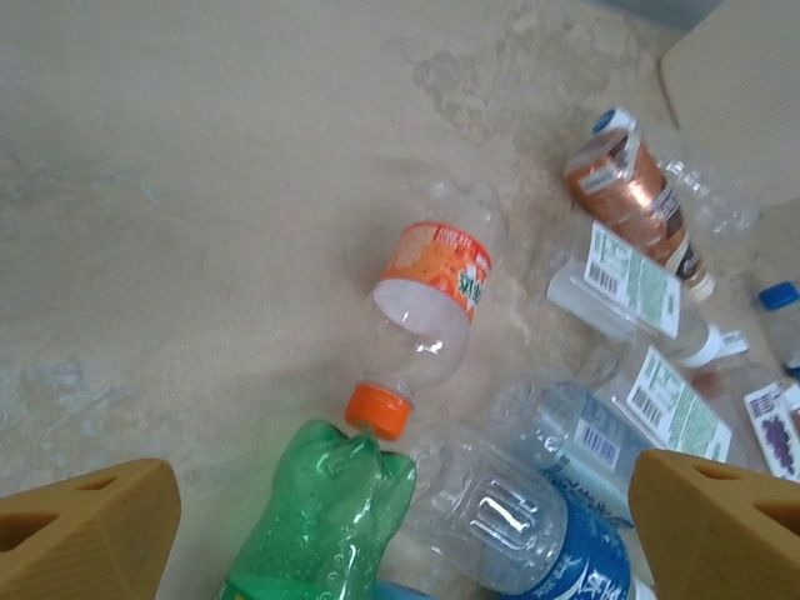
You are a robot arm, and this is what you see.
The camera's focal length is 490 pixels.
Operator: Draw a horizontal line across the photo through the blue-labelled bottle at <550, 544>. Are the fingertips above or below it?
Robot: In the photo, the fingertips are above the blue-labelled bottle at <550, 544>.
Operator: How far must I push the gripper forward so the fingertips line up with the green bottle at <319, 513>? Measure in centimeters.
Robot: 7.0 cm in the pointing direction.
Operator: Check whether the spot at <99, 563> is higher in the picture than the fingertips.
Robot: No.
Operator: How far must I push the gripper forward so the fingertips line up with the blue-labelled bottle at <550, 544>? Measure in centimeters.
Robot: 8.8 cm in the pointing direction.
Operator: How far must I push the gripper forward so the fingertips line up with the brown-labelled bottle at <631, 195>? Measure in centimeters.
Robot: 29.7 cm in the pointing direction.
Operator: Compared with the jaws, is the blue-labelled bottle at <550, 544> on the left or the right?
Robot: I'm going with right.
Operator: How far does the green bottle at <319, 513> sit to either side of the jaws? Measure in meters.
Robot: 0.032 m left, approximately.
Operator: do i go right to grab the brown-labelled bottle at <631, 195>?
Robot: Yes
